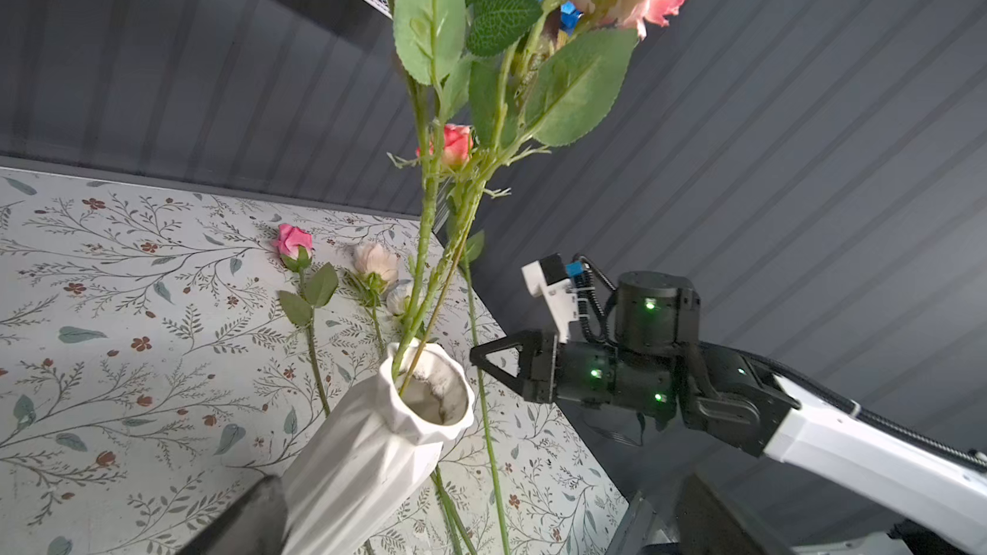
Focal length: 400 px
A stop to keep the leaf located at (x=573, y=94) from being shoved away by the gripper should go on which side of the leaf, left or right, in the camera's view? right
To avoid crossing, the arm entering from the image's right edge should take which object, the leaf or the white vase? the leaf
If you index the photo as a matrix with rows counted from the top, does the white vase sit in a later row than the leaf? yes
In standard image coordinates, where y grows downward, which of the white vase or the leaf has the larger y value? the white vase
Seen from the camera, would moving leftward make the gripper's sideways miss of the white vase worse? no
